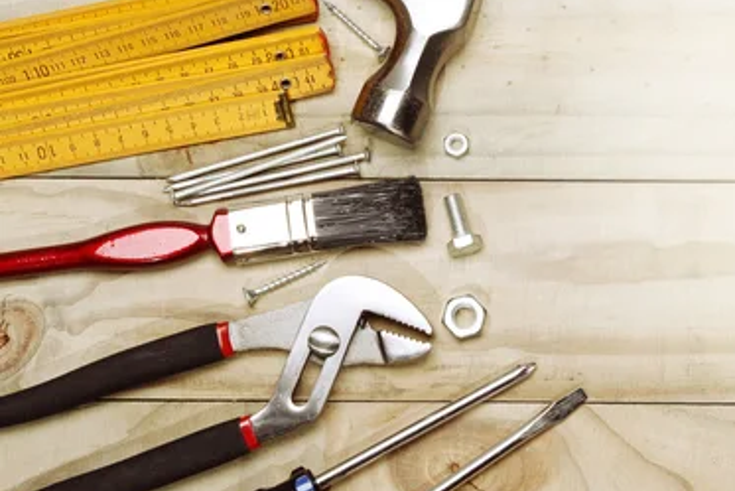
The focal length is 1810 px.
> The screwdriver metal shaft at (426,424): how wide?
5mm
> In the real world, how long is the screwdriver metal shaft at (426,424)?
95mm
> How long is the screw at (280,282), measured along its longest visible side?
34mm
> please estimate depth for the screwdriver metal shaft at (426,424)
692mm
